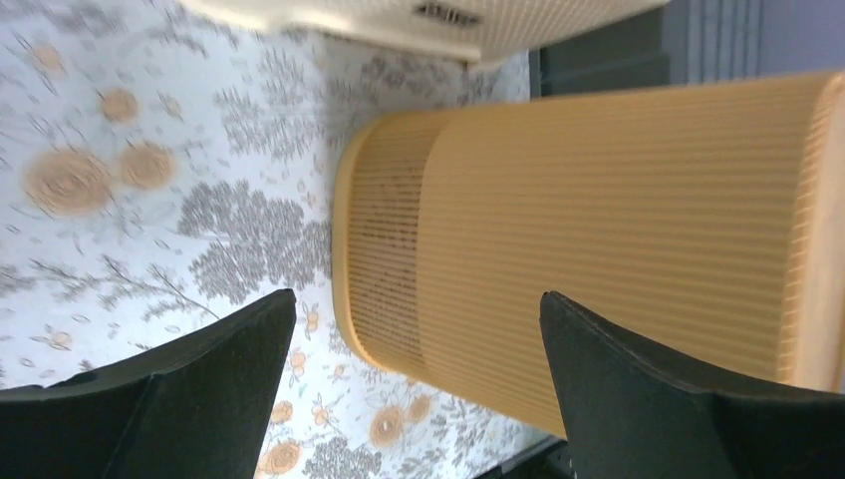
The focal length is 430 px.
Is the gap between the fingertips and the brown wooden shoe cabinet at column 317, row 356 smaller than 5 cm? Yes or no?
I don't see any brown wooden shoe cabinet in this image.

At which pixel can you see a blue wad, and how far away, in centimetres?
There isn't a blue wad in this view.

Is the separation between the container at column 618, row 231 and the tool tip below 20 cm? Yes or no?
yes

